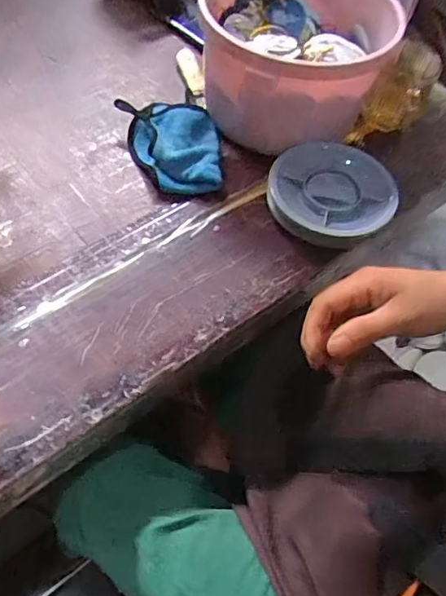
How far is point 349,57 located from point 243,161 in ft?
0.557

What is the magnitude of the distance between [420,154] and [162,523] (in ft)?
1.688

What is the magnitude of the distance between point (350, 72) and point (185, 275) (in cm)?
26.5

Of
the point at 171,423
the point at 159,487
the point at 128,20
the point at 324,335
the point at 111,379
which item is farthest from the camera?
the point at 128,20

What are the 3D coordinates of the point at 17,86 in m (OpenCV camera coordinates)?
(-0.269, -0.276, 0.687)

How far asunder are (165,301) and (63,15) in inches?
21.33

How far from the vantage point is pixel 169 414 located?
65.4 cm

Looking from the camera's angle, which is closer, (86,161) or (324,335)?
(324,335)

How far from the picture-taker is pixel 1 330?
0.487 metres

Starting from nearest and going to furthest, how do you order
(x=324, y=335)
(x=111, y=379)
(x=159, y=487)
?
(x=324, y=335), (x=111, y=379), (x=159, y=487)

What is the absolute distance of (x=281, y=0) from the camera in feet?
2.160

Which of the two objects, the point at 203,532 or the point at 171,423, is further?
the point at 171,423

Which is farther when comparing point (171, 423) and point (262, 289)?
point (171, 423)

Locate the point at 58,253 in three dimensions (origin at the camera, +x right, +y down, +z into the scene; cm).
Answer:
(-17.1, -4.5, 54.0)

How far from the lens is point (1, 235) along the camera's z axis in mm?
545

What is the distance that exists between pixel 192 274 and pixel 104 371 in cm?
13.6

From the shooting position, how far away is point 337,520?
0.525 metres

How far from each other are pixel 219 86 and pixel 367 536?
0.526 m

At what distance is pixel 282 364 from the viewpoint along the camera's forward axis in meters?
0.651

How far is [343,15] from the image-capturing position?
716mm

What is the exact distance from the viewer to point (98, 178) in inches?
23.79

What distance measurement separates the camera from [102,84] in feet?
2.321

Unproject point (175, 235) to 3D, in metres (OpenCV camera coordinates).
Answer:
(-0.051, -0.068, 0.565)
